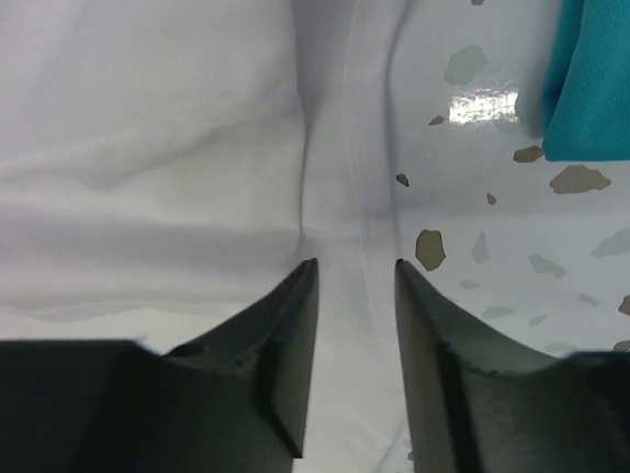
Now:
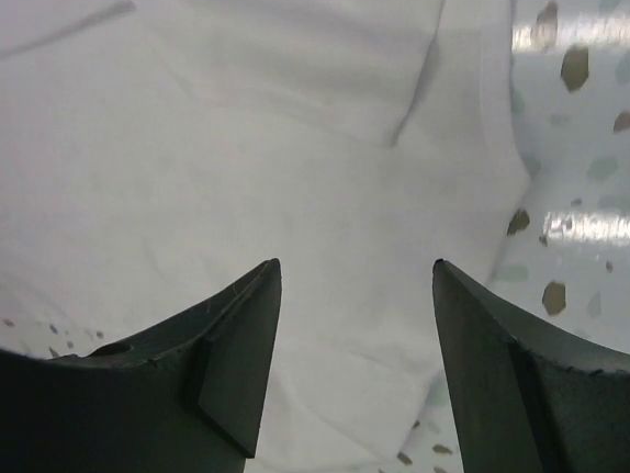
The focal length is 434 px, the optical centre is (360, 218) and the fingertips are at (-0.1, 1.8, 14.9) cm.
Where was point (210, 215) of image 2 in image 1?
out of view
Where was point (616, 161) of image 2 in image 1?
[483, 51]
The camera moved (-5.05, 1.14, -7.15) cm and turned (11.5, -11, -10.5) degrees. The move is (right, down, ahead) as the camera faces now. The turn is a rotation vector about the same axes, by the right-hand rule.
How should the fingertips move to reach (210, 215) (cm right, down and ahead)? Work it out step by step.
Same point in image 1: out of view, so can't triangulate
Depth ≈ 28.9 cm
Right of the camera = (x − centre x) × depth ÷ focal length = (210 − 360) × 28.9 ÷ 434 = -10.0 cm
Down from the camera = (y − centre y) × depth ÷ focal length = (215 − 218) × 28.9 ÷ 434 = -0.2 cm
Offset = (right, down, depth) − fingertips = (-10.0, -0.2, 28.9) − (-0.1, 1.8, 14.9) = (-9.9, -2.0, 14.0) cm
Between the fingers? no
